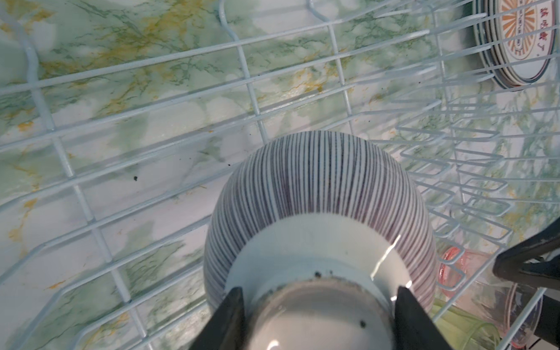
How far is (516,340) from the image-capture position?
16.64 inches

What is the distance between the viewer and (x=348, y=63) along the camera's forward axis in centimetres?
26.1

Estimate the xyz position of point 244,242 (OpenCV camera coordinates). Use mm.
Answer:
(-12, 22, 108)

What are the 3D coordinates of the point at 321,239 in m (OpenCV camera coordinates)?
(0.015, 0.020, 0.097)

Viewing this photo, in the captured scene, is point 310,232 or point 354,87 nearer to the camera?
point 310,232

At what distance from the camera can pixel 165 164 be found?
21.0 cm

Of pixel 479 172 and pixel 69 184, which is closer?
pixel 69 184

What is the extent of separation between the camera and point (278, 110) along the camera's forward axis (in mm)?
236

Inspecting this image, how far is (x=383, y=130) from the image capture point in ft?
0.957

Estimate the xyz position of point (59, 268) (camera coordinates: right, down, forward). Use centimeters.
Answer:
(-12.9, 5.0, 19.7)

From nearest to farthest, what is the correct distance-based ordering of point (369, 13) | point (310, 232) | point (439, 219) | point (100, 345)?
point (310, 232)
point (100, 345)
point (369, 13)
point (439, 219)

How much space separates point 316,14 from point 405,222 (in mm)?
202

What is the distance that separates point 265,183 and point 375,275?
0.160 ft

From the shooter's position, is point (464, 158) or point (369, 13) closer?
point (369, 13)

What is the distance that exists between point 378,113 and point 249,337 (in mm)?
246

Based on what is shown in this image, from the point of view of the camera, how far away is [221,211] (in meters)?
0.119

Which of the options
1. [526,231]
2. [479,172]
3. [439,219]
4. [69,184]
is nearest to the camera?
[69,184]

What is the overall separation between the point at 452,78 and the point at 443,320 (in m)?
0.257

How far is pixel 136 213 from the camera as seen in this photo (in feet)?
0.684

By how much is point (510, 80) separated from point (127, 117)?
1.435ft

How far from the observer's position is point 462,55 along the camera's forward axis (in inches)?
12.95

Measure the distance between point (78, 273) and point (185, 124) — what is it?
0.106 m

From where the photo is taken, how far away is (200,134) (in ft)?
0.707
